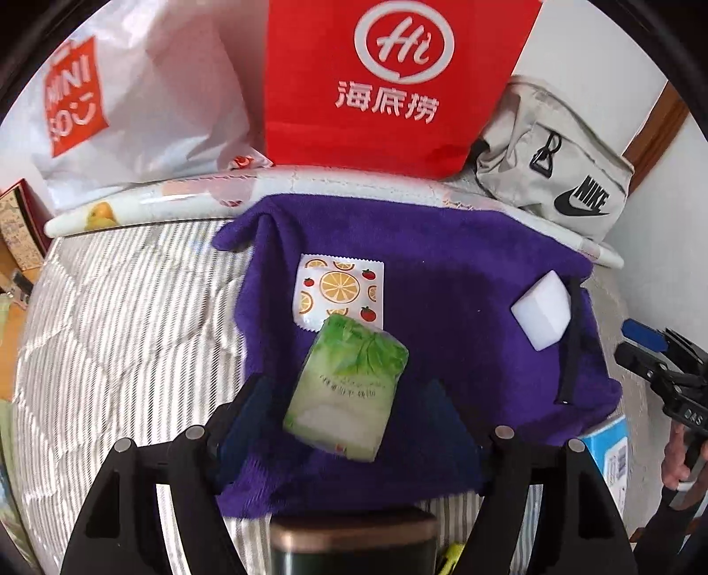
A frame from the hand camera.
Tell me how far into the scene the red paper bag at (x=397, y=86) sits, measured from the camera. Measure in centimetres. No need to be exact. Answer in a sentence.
The red paper bag at (x=397, y=86) appears at a camera distance of 18 centimetres.

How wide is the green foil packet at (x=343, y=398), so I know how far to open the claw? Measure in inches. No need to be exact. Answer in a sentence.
Side to side, the width of the green foil packet at (x=343, y=398) is about 2 inches.

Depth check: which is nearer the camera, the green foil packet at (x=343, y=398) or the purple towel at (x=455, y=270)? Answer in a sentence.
Measured from the camera, the closer of the green foil packet at (x=343, y=398) and the purple towel at (x=455, y=270) is the green foil packet.

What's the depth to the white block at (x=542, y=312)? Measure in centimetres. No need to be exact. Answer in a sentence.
From the lens, the white block at (x=542, y=312) is about 19 centimetres away.

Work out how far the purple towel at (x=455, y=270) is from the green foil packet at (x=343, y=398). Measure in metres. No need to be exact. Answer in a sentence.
The distance from the purple towel at (x=455, y=270) to the green foil packet at (x=343, y=398) is 0.16 metres.

